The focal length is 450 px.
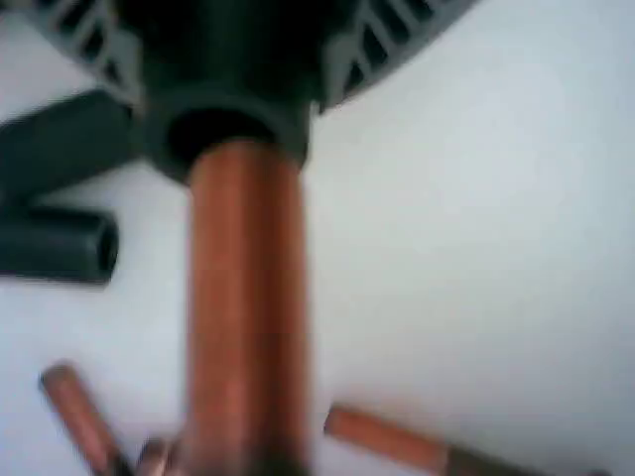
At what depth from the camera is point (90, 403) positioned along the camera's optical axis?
0.179 metres

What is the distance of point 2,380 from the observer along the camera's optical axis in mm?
183

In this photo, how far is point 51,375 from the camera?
7.03 inches

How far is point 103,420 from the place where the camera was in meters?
0.178

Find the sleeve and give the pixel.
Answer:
[287, 123]

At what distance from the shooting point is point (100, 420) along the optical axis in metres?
0.176

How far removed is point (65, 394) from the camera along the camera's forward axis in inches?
6.91

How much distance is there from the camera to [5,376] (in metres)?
0.183

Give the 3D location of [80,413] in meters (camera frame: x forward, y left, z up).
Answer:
(0.174, 0.096, -0.068)

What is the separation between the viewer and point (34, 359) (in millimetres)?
188
